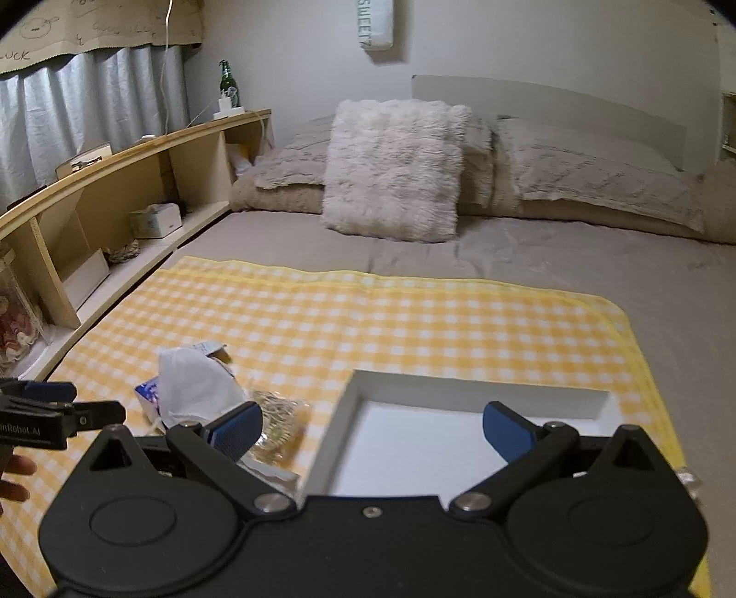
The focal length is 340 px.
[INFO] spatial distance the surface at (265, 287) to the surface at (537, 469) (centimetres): 65.1
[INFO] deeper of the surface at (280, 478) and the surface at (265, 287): surface at (265, 287)
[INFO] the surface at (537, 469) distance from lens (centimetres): 6.2
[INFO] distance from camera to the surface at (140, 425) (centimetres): 37.0
